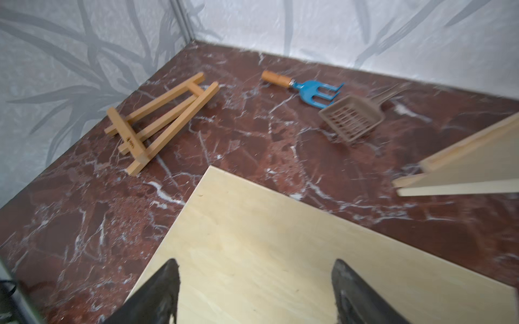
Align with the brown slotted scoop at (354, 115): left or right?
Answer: right
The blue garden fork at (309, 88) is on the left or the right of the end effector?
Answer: right
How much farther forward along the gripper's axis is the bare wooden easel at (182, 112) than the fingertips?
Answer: about 36 centimetres
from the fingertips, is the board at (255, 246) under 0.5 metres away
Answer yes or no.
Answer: yes
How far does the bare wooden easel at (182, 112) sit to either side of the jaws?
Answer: left by 17 centimetres
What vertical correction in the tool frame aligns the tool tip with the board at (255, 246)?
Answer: down by 14 centimetres
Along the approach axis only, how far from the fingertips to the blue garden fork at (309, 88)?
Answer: about 41 centimetres
